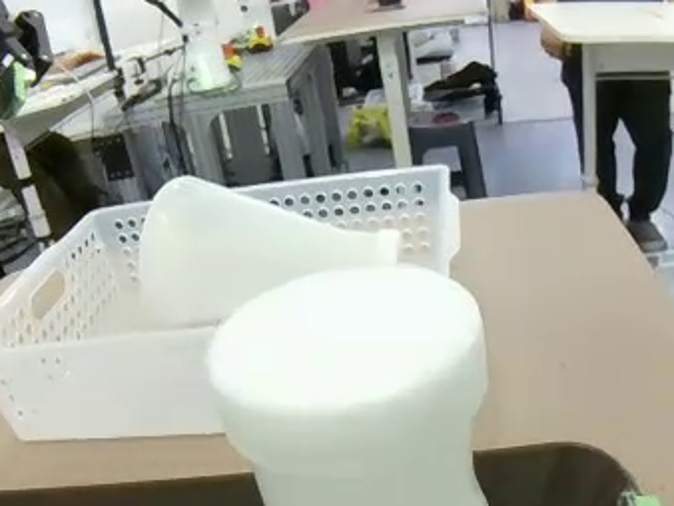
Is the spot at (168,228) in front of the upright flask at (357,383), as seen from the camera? no
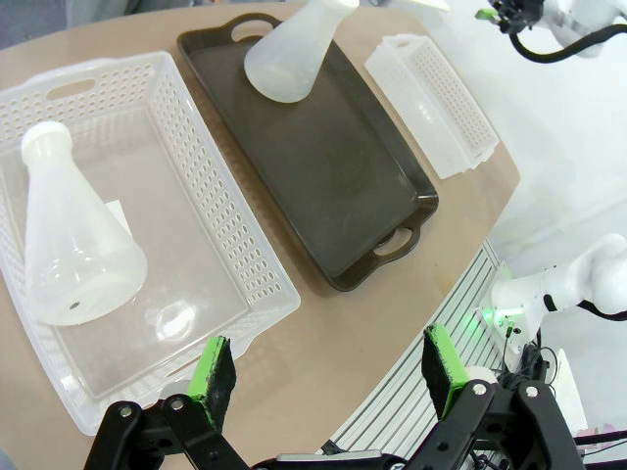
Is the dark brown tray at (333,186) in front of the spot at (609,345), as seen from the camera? yes
